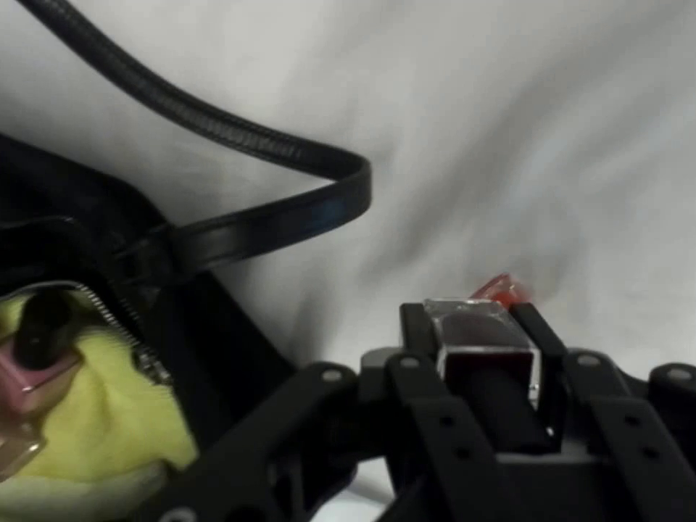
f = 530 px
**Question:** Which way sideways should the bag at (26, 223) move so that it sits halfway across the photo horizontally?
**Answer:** Right

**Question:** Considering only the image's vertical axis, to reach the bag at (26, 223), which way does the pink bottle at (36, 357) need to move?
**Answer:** Up

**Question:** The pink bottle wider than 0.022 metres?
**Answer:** Yes

